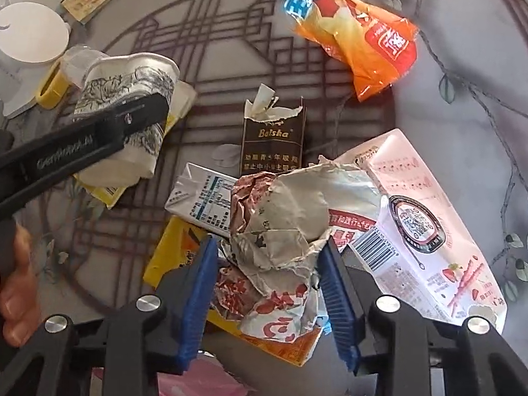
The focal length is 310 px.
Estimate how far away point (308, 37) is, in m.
0.27
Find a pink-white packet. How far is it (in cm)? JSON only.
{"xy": [423, 232], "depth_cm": 15.7}
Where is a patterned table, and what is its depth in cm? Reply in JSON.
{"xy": [494, 54], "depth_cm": 24.5}
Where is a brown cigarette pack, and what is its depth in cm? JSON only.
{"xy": [273, 141], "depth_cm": 23.7}
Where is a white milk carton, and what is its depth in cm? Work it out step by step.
Position in the image: (204, 202)
Edges: (195, 225), (217, 171)
Apparent size = √((217 - 195)² + (225 - 171)²) = 58 px
Real size ≈ 3.9 cm
Distance from the camera = focal length · real size / apparent size = 310 · 3.9 / 58 = 20.8 cm
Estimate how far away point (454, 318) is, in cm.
15.2
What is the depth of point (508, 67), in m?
0.23
